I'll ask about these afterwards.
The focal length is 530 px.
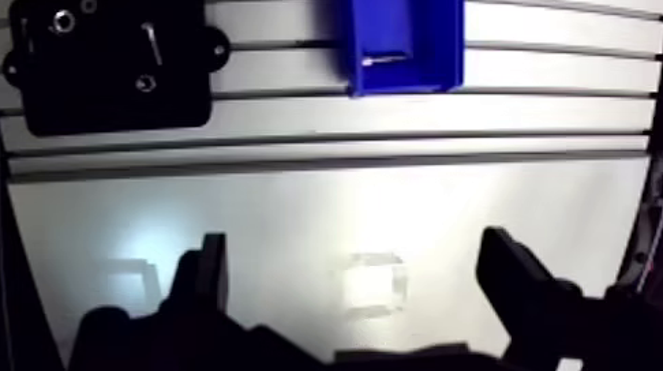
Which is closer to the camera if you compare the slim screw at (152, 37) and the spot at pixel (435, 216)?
slim screw at (152, 37)
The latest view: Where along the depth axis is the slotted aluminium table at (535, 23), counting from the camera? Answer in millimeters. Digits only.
520
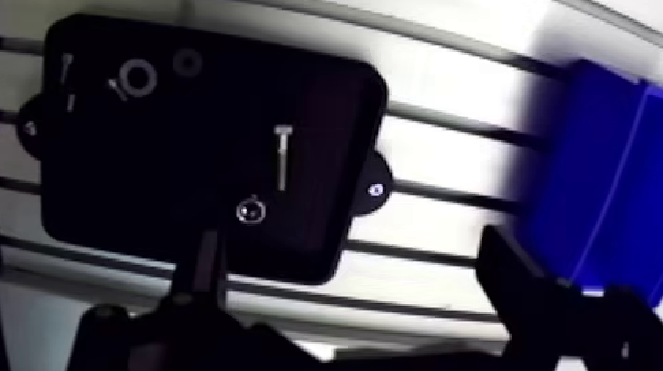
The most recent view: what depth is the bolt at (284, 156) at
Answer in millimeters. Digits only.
308
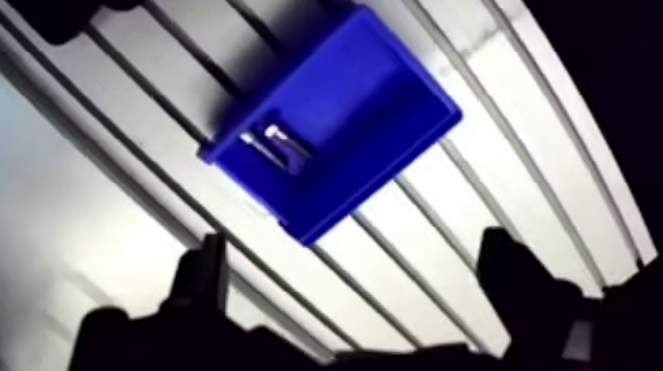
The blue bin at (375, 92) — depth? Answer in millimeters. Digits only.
408
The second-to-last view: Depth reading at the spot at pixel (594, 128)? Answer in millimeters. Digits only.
294
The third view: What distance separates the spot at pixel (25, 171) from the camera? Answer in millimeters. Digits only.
412
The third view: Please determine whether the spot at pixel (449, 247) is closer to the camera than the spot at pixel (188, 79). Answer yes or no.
no
